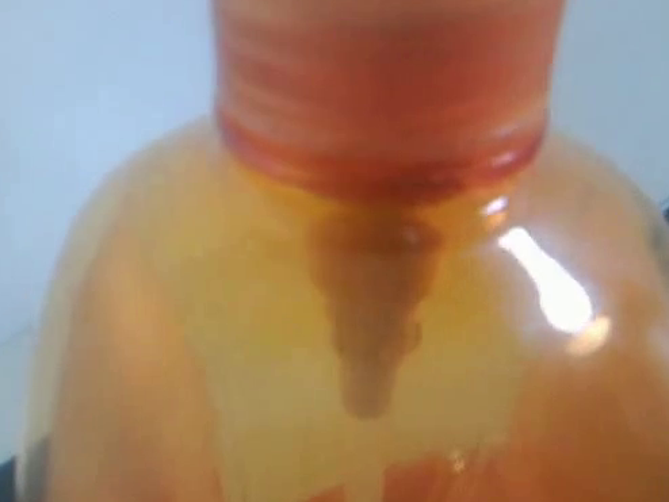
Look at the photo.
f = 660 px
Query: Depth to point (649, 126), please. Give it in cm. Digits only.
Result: 38.4
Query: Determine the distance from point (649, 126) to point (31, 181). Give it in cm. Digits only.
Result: 41.5
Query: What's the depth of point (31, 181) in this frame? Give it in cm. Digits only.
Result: 49.1
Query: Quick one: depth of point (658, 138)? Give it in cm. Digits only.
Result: 37.2
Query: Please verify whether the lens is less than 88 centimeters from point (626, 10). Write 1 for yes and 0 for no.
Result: 1
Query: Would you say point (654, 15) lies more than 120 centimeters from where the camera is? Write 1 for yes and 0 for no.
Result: 0
